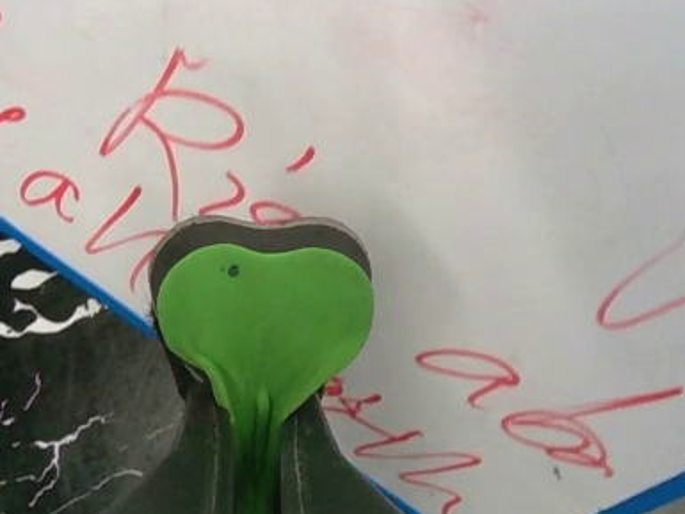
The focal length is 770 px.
Relative to the camera, is pixel [173, 296] nearer than pixel [171, 187]? Reply YES or NO.
YES
Next, the distance between pixel [173, 296] and pixel [253, 153]. Answer in a sentence.
They're about 2.5 inches apart.
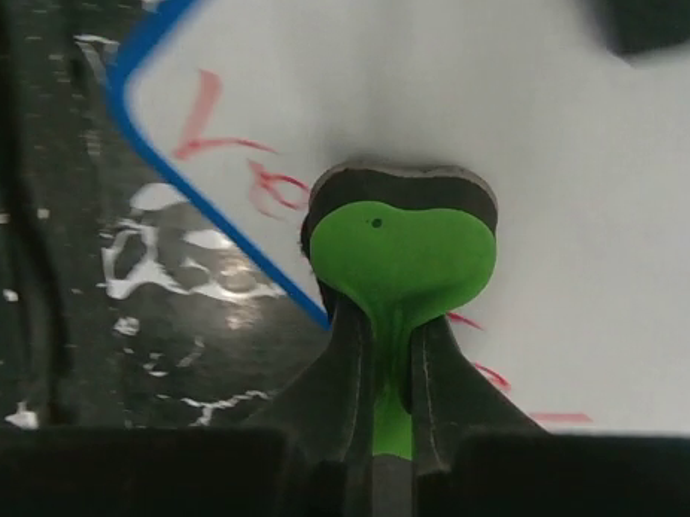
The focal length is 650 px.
Relative to the camera, is pixel [51, 75] nearer than pixel [470, 286]? Reply YES or NO.
NO
Next, the distance between pixel [444, 394] and pixel [67, 93]. Answer in a sentence.
They're about 6.7 inches apart.
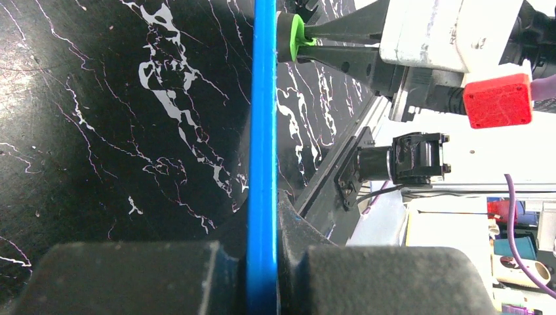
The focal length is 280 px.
Relative to the camera, is pixel [223, 55] nearer than pixel [179, 79]? Reply YES or NO.
NO
Next, the distance between pixel [223, 55] and pixel [244, 199]. Answer in a sentence.
They're about 5.7 inches apart.
